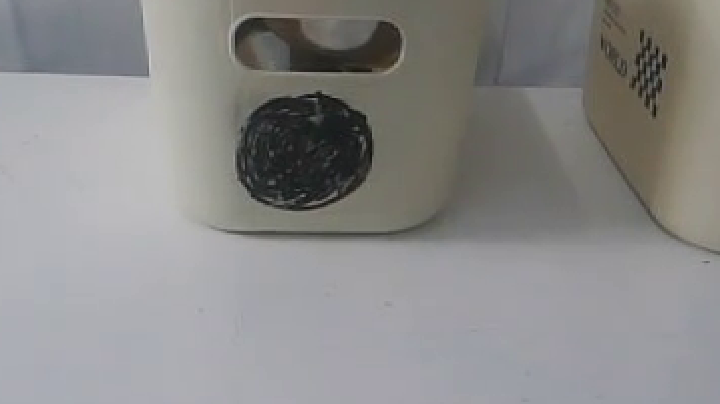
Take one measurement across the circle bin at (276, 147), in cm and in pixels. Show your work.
Physical size ≈ 15.6 cm
Edge pixels: (149, 57), (477, 57)
Size in pixels = 477 − 149 = 328 px
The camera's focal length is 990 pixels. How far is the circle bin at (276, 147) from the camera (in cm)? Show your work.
Depth = focal length × physical size ÷ size in pixels = 990 × 15.6 ÷ 328 = 47.1 cm
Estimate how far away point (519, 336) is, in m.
0.45
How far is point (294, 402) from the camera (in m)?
0.41
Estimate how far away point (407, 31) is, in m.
0.45
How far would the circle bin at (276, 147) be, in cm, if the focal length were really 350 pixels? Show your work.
Depth = focal length × physical size ÷ size in pixels = 350 × 15.6 ÷ 328 = 16.6 cm
